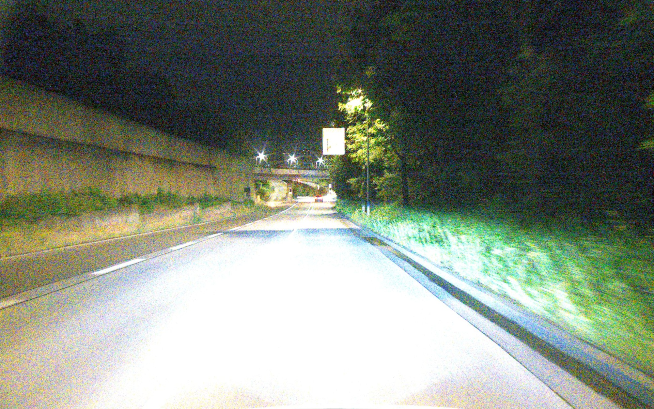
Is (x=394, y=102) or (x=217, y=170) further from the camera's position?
(x=217, y=170)

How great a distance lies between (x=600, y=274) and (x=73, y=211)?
63.5 ft

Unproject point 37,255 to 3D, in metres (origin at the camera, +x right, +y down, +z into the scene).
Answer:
(-8.33, 1.46, 15.56)

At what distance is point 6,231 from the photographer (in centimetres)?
1598

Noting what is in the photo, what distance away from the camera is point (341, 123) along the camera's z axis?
49116mm

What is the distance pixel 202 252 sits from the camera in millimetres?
16704

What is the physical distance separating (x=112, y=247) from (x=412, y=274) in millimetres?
11057

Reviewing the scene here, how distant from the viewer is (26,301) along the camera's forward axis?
838cm

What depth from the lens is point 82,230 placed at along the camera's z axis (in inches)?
819

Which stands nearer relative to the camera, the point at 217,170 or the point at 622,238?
the point at 622,238

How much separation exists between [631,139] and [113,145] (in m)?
29.2

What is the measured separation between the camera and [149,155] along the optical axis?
127 feet

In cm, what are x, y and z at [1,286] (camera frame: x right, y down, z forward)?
(-594, 146, 989)

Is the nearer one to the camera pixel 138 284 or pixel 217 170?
pixel 138 284

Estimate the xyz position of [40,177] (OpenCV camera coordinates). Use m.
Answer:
(-12.27, -0.96, 23.10)

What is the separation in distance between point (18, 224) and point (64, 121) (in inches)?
400

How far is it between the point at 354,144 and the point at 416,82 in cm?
2570

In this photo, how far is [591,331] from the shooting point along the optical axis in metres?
5.59

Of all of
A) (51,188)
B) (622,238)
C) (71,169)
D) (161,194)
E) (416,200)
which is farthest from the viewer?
(161,194)

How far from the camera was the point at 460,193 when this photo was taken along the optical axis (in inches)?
913

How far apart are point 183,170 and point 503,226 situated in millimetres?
38194

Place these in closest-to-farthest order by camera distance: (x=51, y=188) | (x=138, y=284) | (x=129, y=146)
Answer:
(x=138, y=284)
(x=51, y=188)
(x=129, y=146)

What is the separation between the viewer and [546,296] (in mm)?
7432
